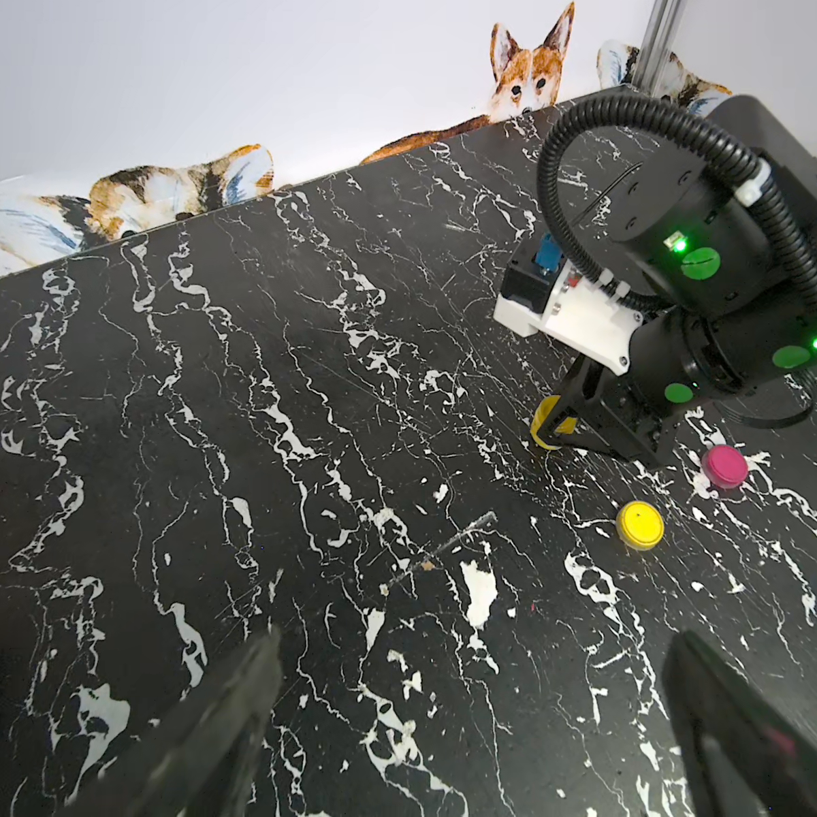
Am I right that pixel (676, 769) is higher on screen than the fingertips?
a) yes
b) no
b
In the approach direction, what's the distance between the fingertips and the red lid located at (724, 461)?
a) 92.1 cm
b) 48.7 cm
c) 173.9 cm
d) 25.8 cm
d
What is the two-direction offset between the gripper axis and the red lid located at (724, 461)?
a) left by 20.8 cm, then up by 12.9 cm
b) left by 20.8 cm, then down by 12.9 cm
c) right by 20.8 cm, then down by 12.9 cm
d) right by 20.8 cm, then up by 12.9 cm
c
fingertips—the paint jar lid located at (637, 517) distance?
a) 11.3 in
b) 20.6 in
a
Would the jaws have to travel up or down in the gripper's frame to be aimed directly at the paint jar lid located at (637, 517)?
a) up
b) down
b
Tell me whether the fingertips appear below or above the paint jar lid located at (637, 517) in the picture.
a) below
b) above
a
